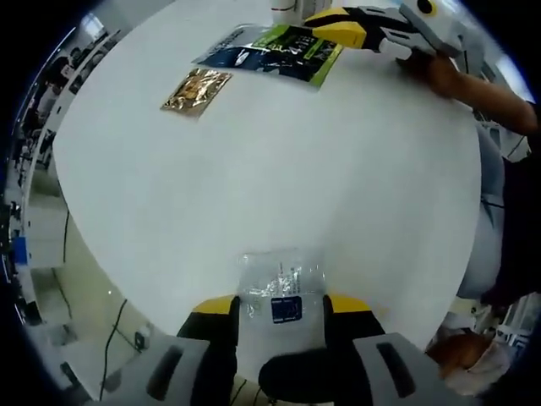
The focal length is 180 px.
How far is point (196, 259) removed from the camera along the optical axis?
0.12 m

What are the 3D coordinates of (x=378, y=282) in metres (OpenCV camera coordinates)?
(0.080, 0.055, 0.118)

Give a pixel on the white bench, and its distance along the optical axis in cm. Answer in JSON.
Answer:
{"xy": [270, 161], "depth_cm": 12.9}

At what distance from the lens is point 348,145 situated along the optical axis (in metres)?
0.13

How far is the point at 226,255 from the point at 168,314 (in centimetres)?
8.7

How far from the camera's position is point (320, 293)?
118 mm

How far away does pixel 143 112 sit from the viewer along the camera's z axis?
139mm

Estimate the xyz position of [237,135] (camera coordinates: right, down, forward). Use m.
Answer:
(-0.032, -0.062, 0.131)

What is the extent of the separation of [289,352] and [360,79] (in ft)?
0.87

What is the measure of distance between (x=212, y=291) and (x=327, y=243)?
95 mm

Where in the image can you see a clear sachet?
(281, 283)

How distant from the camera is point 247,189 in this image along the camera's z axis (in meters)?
0.13

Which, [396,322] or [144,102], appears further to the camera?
[144,102]

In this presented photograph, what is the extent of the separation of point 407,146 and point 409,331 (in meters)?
0.18

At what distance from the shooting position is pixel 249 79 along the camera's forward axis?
13.5 cm

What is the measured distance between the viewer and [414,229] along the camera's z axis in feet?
0.39

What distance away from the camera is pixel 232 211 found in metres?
0.13

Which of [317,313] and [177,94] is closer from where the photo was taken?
[317,313]
